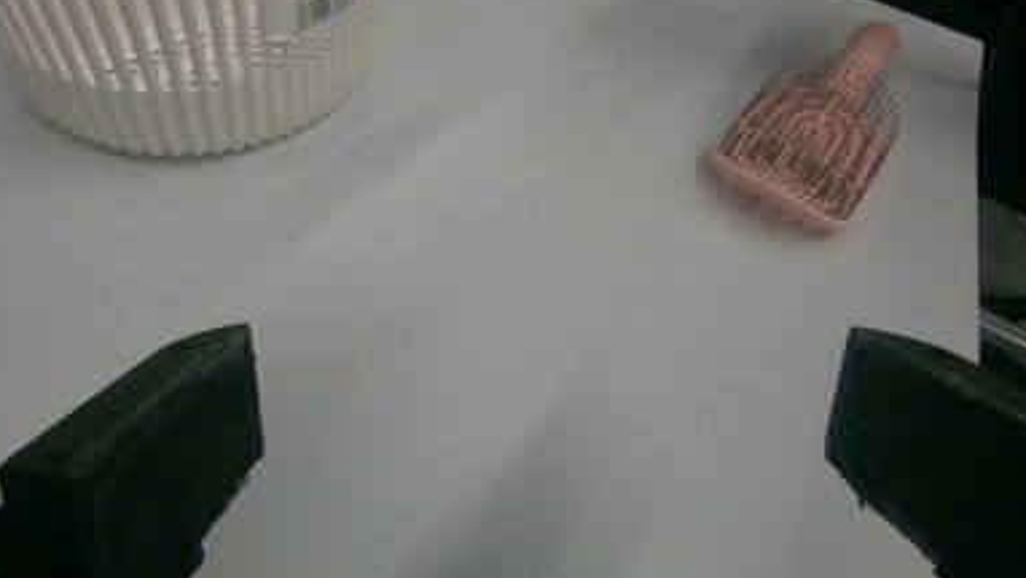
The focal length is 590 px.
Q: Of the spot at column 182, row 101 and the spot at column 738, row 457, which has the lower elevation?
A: It's the spot at column 738, row 457.
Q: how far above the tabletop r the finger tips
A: The drop is 0.071 m.
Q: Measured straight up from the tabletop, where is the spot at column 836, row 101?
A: Its height is 0.020 m.
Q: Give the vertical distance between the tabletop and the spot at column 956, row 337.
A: Its height is 0.000 m.
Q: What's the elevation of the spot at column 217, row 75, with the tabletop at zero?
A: It's 0.039 m up.
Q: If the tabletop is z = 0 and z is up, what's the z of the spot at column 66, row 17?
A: Its height is 0.056 m.
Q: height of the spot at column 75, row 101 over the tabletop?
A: It's 0.025 m up.
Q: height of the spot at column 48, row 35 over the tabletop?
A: It's 0.048 m up.
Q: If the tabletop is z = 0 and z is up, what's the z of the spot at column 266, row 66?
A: It's 0.040 m up.
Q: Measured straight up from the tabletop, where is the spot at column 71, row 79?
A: It's 0.035 m up.
